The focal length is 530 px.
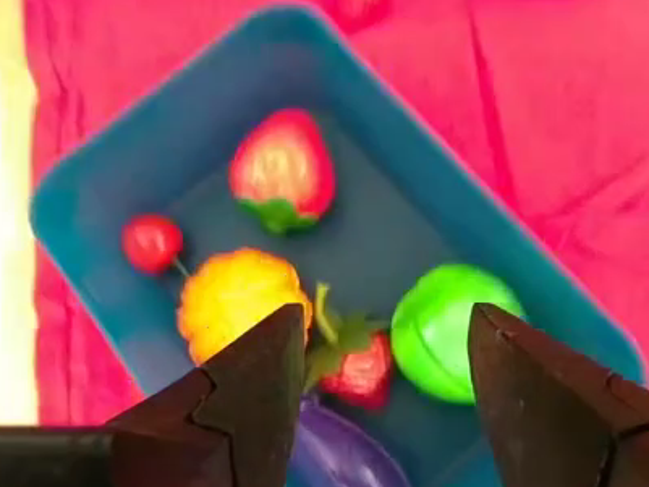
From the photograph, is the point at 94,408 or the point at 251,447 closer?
the point at 251,447

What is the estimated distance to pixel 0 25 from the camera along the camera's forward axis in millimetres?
282

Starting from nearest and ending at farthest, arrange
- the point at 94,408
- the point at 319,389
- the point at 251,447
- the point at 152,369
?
the point at 251,447
the point at 152,369
the point at 319,389
the point at 94,408

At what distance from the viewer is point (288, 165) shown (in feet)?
0.66

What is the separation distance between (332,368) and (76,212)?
0.11 meters

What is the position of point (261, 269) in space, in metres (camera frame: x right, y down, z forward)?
(-0.024, 0.010, 0.198)

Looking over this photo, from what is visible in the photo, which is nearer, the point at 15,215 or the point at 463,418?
the point at 463,418

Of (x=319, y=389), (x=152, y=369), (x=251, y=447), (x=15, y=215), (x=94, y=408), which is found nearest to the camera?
(x=251, y=447)

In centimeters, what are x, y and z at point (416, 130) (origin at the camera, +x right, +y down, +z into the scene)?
(3.2, -3.9, 17.9)

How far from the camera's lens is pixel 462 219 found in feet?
0.65

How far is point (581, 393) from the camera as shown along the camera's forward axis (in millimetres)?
65

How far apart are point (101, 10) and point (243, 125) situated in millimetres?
115

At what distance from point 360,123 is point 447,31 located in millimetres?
74

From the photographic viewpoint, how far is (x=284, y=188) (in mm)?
200

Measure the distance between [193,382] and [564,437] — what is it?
0.163 ft

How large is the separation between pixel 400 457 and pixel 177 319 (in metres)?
0.11

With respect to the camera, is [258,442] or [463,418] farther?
[463,418]

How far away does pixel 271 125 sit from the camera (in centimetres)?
20.7

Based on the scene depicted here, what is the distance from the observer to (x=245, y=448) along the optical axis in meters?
0.06

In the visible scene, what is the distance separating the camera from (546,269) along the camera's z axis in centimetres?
16.5

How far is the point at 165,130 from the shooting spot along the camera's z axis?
20.5 cm

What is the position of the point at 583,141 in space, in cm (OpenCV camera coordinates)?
(11.6, -4.6, 23.0)

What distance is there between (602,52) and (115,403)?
272mm
